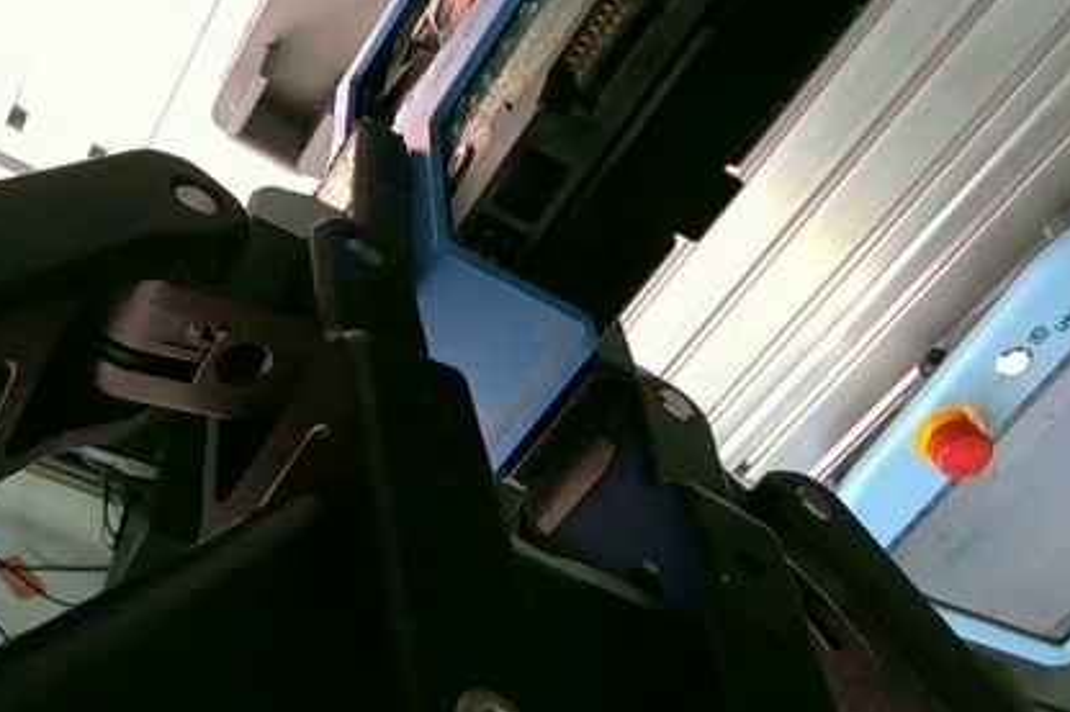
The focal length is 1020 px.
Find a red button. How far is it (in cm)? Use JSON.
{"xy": [958, 448], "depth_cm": 50.7}
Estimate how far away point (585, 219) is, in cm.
13.1
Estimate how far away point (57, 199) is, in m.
0.10
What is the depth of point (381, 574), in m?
0.07
